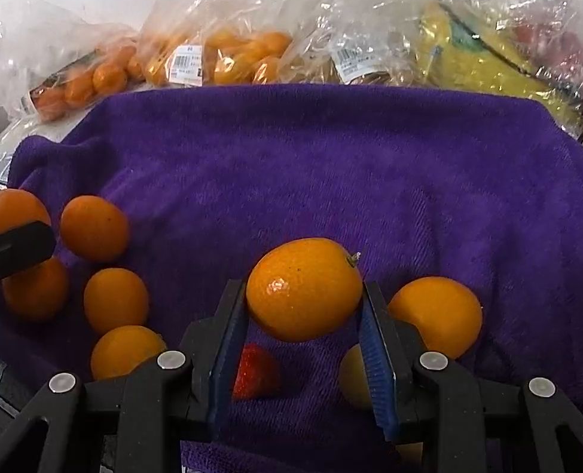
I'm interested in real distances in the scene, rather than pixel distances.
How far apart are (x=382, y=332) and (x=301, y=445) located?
0.065 meters

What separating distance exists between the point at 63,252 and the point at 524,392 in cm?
24.1

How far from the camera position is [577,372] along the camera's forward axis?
0.093 meters

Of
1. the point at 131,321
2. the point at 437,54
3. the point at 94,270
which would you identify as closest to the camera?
the point at 131,321

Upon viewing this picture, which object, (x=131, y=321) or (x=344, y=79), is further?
(x=344, y=79)

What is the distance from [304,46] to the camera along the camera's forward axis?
0.260m

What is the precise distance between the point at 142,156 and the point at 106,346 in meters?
0.167

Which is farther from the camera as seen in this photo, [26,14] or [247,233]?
[26,14]

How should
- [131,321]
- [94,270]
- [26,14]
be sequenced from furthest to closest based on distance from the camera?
[26,14] > [94,270] > [131,321]

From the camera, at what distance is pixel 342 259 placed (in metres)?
0.111

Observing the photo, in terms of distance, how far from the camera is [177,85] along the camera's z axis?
12.43 inches

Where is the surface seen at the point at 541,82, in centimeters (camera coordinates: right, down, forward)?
(17.3, -10.2, 19.4)

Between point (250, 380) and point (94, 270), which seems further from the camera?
point (94, 270)

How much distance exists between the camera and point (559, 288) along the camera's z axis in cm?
12.0

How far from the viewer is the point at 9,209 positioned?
13.3 centimetres

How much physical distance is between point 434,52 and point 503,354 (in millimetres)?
200

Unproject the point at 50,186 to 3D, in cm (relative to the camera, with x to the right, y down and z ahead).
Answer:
(-17.0, -3.1, 21.8)

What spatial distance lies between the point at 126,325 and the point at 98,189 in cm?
13.3

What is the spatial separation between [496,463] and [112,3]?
1.762 feet

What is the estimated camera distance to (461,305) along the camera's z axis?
0.111m

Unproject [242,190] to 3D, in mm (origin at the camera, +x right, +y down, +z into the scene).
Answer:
(-29, -27, 214)

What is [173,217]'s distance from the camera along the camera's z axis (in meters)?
0.208

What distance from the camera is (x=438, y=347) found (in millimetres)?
109
